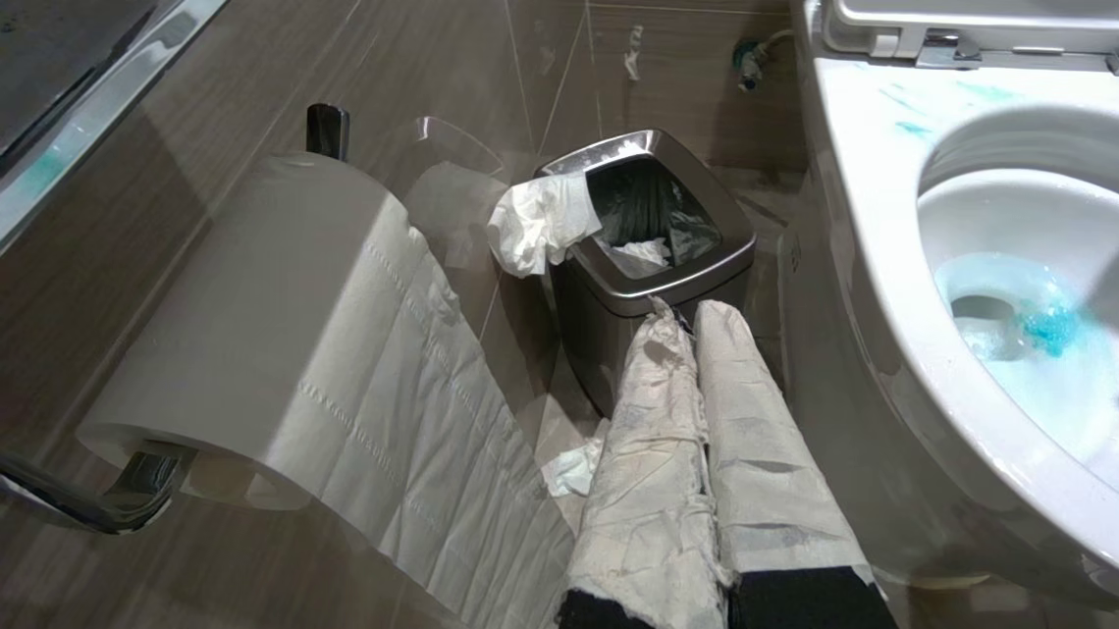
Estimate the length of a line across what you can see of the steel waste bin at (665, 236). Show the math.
Real span ≈ 22.4 cm
Edges: (554, 302), (733, 197)
Span in the image = √((733 − 554)² + (302 − 197)²) = 208 px
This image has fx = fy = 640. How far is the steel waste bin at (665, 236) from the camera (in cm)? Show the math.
Depth = focal length × real span ÷ span in the image = 640 × 22.4 ÷ 208 = 68.9 cm
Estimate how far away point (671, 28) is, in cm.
97.2
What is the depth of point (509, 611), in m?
0.42
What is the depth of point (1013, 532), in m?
0.40
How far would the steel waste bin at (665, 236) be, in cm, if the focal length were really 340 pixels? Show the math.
Depth = focal length × real span ÷ span in the image = 340 × 22.4 ÷ 208 = 36.6 cm
